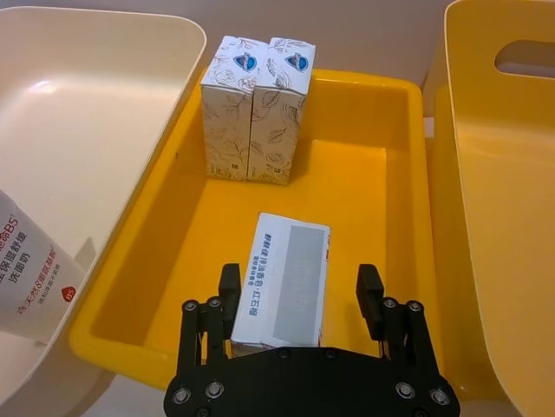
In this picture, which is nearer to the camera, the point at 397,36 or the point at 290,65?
the point at 290,65

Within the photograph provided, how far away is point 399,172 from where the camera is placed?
0.860 feet

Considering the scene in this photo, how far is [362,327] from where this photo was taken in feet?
0.77

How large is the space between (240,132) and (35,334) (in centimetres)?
18.0

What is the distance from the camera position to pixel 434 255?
0.613 feet

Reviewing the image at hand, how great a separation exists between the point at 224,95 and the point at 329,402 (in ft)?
0.62

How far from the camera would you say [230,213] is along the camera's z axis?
285mm

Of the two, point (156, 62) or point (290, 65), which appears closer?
point (290, 65)

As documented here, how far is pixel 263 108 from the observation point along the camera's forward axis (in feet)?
0.76

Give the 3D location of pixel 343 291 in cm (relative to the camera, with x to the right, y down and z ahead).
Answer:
(4.8, 6.1, 25.0)

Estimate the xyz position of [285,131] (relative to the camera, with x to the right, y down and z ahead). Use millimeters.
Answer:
(5, -55, 246)

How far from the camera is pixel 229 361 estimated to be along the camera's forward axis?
0.12 meters

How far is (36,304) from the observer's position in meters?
0.18

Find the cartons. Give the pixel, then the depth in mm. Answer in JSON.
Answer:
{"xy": [257, 114], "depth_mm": 237}

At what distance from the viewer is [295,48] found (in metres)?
0.24

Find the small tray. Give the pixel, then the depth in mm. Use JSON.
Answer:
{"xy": [364, 129], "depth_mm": 309}

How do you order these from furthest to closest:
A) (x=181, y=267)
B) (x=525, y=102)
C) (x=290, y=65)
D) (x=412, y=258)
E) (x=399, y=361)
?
(x=525, y=102)
(x=181, y=267)
(x=290, y=65)
(x=412, y=258)
(x=399, y=361)

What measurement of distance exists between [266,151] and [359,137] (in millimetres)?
102

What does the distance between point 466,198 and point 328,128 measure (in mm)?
138
